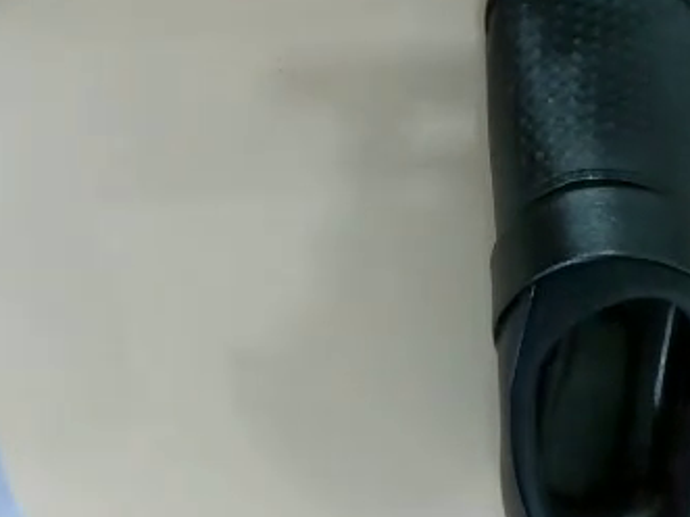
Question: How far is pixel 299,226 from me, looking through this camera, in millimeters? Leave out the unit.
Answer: 294

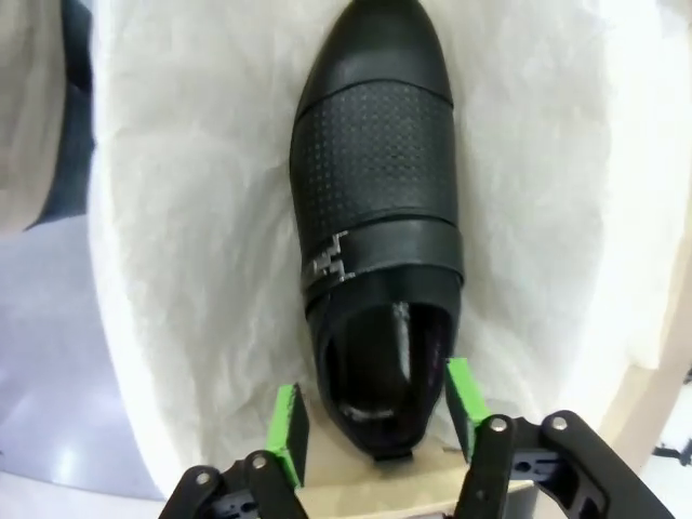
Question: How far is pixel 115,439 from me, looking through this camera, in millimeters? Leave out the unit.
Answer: 1265

